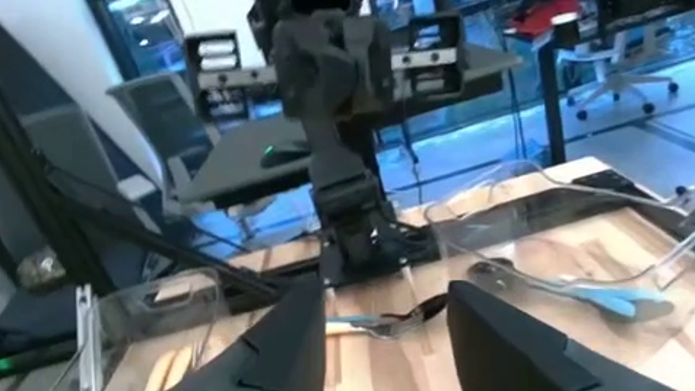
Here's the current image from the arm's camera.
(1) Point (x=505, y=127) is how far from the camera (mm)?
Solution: about 3464 mm
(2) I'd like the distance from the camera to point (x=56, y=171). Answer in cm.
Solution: about 60.7 cm
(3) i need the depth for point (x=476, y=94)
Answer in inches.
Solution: about 39.5 in
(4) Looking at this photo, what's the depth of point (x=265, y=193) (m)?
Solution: about 1.055 m
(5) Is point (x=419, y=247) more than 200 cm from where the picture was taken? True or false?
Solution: false
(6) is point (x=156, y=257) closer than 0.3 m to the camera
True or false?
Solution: false
